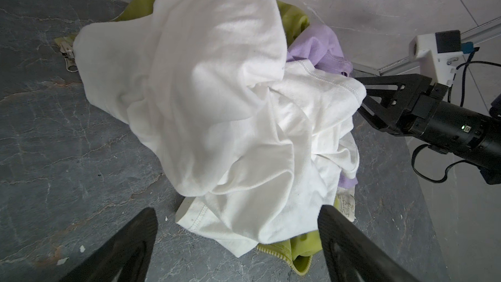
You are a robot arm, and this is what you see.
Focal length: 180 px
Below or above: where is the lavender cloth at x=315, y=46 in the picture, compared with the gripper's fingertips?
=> Above.
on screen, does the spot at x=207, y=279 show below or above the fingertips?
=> Below.
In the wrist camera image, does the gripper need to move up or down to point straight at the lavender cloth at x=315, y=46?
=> Up.
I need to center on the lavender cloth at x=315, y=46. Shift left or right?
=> Right.
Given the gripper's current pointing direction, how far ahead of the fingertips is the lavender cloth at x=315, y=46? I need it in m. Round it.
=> Around 0.18 meters.
